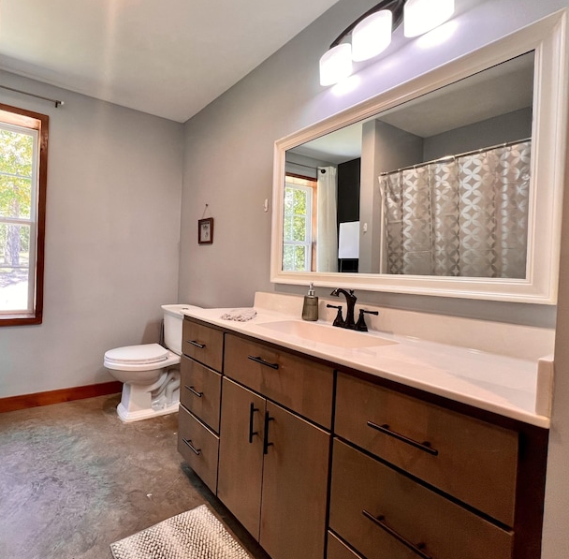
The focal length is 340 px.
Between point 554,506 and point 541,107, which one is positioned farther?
point 541,107

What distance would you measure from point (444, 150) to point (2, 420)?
3217mm

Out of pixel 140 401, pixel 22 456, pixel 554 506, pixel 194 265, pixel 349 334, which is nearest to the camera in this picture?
pixel 554 506

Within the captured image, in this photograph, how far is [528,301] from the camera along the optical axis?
1.05 metres

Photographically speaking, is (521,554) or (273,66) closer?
(521,554)

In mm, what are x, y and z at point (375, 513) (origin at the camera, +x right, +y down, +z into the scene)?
(236, 603, 890)

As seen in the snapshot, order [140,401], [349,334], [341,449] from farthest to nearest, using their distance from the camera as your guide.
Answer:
1. [140,401]
2. [349,334]
3. [341,449]

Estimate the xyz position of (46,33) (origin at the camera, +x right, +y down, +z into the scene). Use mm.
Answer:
(-1459, -1508, 2073)

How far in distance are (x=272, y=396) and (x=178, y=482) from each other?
1004 mm

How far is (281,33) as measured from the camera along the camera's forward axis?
79.0 inches

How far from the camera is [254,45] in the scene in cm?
212

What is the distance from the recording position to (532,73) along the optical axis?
3.47ft

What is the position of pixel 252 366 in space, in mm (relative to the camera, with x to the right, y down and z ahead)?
(-127, 343, 1354)

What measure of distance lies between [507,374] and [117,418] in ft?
8.47

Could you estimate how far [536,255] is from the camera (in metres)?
1.04

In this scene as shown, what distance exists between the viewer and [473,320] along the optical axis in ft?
3.90

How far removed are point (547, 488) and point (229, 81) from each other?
9.29 ft

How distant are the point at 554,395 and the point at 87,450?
2.38 metres

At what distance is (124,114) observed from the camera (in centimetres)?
298

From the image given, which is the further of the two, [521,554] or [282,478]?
[282,478]

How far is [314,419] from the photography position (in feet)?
3.52

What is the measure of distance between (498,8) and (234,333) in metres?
1.52

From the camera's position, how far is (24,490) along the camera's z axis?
1718mm
